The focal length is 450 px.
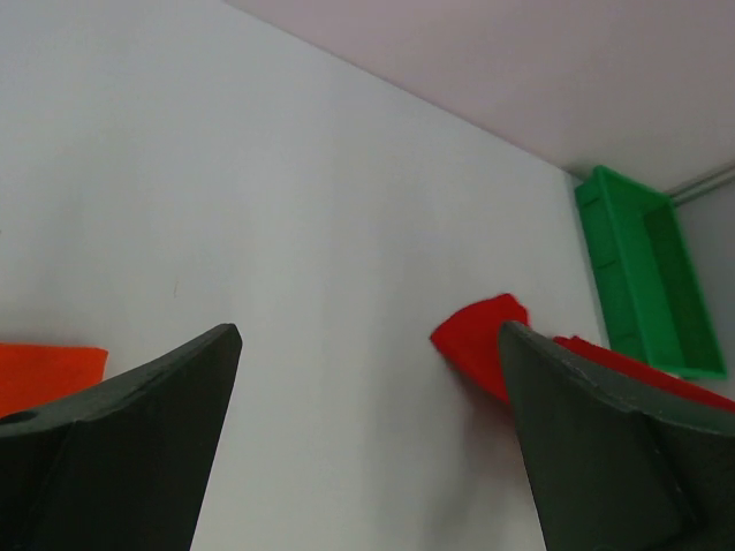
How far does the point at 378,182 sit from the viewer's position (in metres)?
0.576

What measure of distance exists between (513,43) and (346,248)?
14.77 inches

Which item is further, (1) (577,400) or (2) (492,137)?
(2) (492,137)

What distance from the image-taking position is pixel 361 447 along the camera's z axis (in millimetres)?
439

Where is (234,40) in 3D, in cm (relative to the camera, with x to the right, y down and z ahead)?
(-15.8, -27.9, 53.5)

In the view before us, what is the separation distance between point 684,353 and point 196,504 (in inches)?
37.20

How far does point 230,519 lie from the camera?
0.362 metres

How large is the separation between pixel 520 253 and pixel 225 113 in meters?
0.450

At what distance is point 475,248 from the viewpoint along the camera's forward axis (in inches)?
24.70

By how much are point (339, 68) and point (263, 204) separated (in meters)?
0.254

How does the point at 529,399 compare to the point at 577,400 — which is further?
the point at 529,399

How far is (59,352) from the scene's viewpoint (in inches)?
12.68

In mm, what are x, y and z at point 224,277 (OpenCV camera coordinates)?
(-137, 1, 431)

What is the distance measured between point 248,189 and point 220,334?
36.8cm

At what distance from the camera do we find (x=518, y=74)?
659 mm

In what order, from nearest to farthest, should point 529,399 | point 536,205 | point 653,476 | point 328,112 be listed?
point 653,476 → point 529,399 → point 328,112 → point 536,205

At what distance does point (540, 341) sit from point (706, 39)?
0.715 m

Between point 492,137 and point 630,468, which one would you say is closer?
point 630,468

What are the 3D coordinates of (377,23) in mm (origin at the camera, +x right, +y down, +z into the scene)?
(13, -331, 589)

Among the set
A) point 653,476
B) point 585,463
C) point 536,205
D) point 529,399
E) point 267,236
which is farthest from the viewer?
point 536,205

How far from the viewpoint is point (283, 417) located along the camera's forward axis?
16.23 inches

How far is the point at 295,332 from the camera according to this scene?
44.8cm

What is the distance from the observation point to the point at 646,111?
0.722 metres
